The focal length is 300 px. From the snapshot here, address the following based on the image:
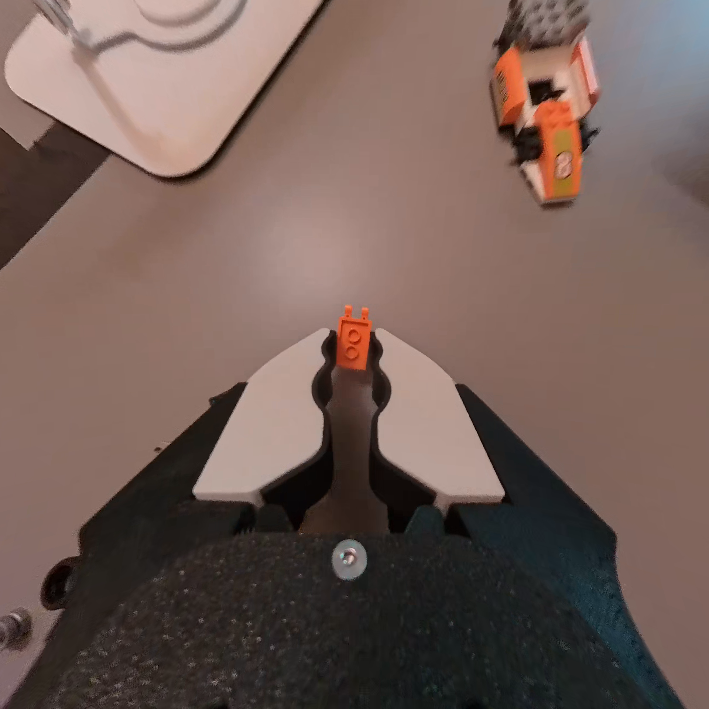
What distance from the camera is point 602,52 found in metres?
0.174

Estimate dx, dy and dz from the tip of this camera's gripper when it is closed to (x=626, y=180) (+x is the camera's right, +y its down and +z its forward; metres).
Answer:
(0.151, -0.087, 0.020)

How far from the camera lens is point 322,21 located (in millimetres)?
190

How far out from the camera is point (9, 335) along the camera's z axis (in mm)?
176

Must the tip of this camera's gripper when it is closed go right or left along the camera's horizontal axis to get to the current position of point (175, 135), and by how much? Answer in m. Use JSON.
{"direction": "left", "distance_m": 0.108}

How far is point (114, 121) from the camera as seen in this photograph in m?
0.186

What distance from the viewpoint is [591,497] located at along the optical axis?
14.4 centimetres

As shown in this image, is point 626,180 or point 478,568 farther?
point 626,180

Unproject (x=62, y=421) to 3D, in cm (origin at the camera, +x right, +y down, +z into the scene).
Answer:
(-16.4, 3.8, 16.7)

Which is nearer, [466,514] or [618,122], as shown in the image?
[466,514]

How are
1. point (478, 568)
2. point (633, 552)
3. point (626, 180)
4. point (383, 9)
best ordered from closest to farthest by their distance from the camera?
point (478, 568) < point (633, 552) < point (626, 180) < point (383, 9)

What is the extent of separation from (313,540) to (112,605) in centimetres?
3.2

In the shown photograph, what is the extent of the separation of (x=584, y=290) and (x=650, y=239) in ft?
0.149

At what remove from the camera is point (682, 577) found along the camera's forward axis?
13.6 cm

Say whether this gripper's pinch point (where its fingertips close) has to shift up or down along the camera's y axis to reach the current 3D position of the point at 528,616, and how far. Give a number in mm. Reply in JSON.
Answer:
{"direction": "down", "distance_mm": 47}

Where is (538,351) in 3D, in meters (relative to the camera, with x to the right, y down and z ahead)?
(0.096, -0.001, 0.155)

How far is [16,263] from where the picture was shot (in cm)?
18.3

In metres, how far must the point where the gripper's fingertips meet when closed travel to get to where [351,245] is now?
0.059

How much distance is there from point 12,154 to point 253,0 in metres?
0.185

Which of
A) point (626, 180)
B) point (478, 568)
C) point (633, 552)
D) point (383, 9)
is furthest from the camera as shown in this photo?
point (383, 9)

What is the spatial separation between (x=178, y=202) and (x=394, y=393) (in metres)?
0.182

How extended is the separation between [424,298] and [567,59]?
0.153 meters

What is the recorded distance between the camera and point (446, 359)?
158mm

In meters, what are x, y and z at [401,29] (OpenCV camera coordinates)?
(0.030, -0.203, 0.185)

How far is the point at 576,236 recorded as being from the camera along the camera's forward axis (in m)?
0.161

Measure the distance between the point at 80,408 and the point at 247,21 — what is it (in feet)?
0.846

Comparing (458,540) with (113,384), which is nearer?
(458,540)
